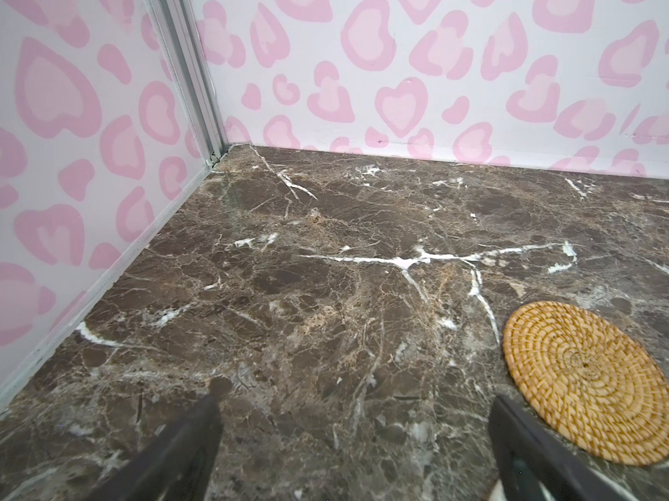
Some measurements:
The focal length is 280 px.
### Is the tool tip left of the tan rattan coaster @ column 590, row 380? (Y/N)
Y

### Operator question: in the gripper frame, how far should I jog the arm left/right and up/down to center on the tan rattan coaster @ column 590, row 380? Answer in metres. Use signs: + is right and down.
0.163, 0.074

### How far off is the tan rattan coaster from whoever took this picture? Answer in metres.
0.193

